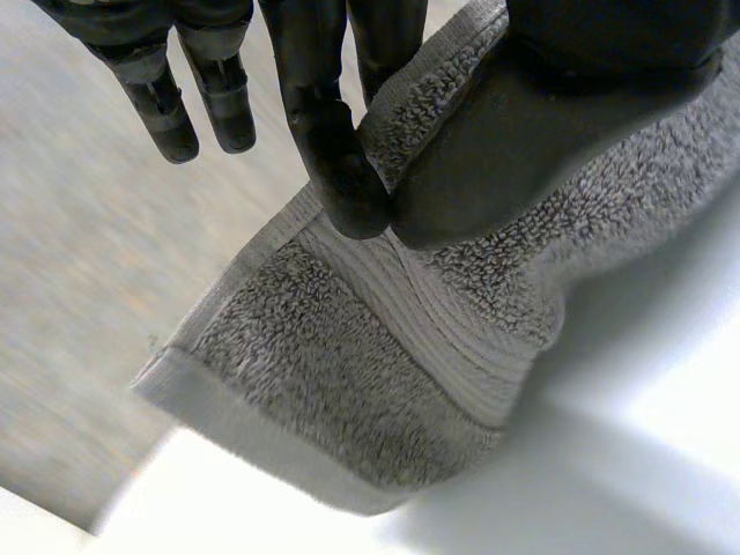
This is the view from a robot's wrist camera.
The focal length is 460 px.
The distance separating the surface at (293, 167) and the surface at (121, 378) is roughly 14.3 inches.
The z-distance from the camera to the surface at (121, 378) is 22.8 inches.
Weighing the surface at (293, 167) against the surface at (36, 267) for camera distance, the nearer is the surface at (36, 267).
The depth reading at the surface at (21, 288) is 20.8 inches.
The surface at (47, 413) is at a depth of 21.6 inches.
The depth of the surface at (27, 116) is 20.5 inches.
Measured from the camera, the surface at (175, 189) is 23.1 inches away.
